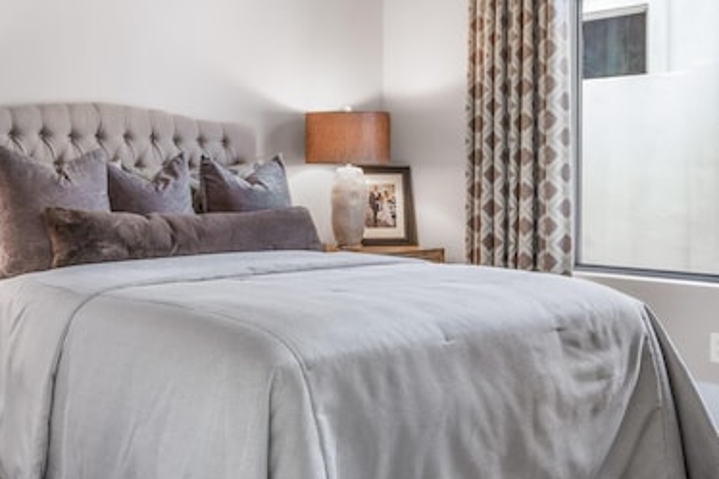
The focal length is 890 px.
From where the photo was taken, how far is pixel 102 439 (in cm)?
219

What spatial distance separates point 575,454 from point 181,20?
2703mm

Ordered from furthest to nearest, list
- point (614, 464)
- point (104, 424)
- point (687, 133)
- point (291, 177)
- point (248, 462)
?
point (291, 177) → point (687, 133) → point (614, 464) → point (104, 424) → point (248, 462)

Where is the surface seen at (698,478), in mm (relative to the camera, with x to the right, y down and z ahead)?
(996, 698, 2712)

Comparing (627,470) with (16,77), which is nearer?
(627,470)

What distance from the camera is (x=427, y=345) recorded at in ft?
6.93

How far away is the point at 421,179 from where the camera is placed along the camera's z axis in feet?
15.8

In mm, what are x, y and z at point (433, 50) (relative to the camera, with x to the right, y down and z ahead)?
(393, -1005, 4709)

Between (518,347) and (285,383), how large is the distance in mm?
756

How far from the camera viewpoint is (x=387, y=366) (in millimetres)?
2011

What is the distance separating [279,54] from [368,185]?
83 centimetres

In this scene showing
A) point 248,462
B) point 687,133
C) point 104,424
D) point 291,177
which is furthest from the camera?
point 291,177

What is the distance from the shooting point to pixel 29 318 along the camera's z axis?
2.55m

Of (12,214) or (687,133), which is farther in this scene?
(687,133)

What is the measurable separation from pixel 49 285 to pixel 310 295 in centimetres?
83

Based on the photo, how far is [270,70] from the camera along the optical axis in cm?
451

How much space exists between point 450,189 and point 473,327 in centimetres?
248

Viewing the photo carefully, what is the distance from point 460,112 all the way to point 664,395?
2.23 m

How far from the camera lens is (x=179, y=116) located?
13.3 ft

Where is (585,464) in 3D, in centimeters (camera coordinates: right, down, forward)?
(62, 61, 250)

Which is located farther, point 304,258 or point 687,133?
point 687,133

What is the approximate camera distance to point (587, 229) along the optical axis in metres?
4.27

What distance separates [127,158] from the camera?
3.78m
